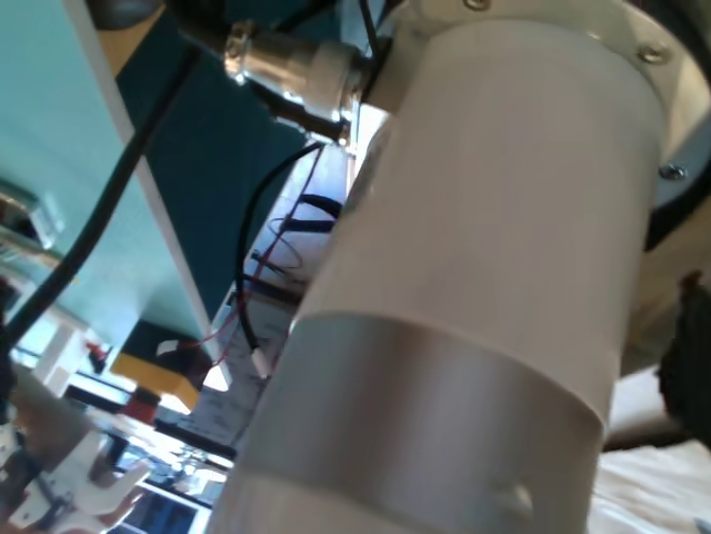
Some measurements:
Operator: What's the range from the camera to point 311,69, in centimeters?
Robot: Estimated at 22.3 centimeters.
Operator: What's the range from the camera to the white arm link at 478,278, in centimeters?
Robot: Estimated at 16.0 centimeters.
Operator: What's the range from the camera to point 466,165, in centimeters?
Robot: Estimated at 17.6 centimeters.
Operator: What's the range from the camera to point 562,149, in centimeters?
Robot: Estimated at 17.8 centimeters.
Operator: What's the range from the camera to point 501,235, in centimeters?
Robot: Estimated at 16.5 centimeters.
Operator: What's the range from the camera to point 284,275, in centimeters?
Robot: Estimated at 253.0 centimeters.
